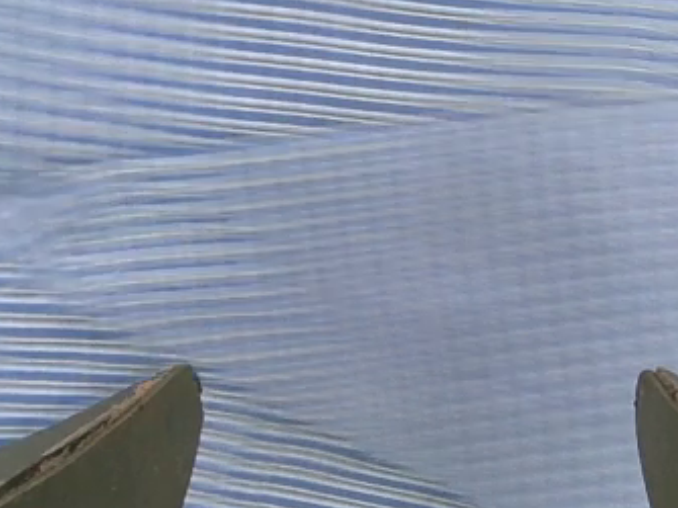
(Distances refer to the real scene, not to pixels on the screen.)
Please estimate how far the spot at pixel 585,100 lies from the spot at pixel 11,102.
roughly 19 cm
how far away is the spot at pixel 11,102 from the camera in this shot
I'd estimate 27 cm.
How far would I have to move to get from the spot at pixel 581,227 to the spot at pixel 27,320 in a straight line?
Just about 19 cm.
